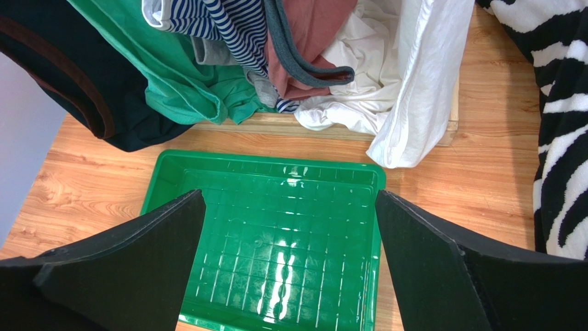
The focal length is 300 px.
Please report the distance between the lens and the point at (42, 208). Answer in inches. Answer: 24 inches or so.
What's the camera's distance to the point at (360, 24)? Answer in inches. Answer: 17 inches from the camera.
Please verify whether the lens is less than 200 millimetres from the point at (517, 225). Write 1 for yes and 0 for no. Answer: 0
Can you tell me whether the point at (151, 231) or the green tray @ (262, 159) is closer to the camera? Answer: The point at (151, 231), it seems.
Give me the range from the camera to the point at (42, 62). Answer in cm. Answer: 36 centimetres, roughly.
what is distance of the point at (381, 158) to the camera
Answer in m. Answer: 0.34 metres from the camera.
